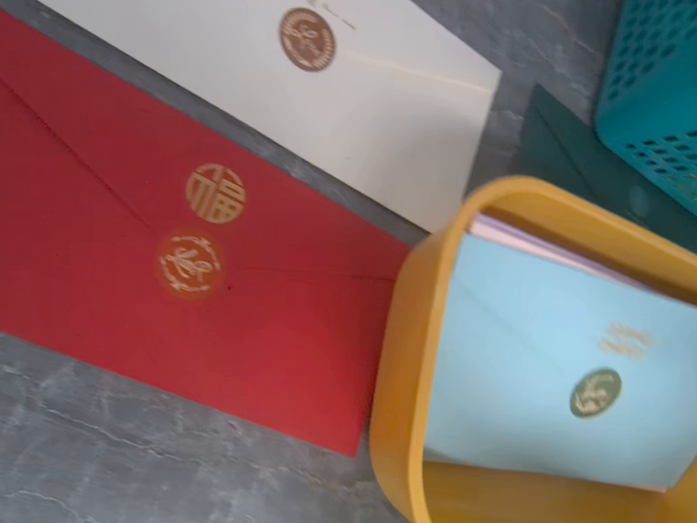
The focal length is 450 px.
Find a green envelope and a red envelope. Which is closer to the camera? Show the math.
Green envelope: at (567, 155), depth ≈ 29.3 cm
Red envelope: at (50, 208), depth ≈ 18.4 cm
Depths: 18.4 < 29.3
Answer: red envelope
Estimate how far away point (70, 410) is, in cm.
18.4
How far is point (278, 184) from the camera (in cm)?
22.0
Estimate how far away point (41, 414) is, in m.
0.180
